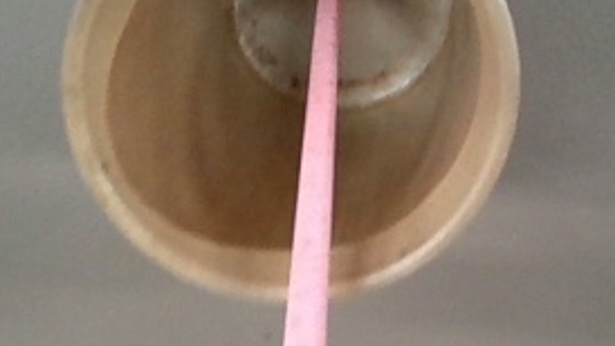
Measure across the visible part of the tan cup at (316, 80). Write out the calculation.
Actual size ≈ 8.1 cm
Endpoints: (63, 80), (517, 80)
Apparent size = 517 − 63 = 454 px
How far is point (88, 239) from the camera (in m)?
0.307
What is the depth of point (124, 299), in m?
0.316
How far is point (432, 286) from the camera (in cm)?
30.8
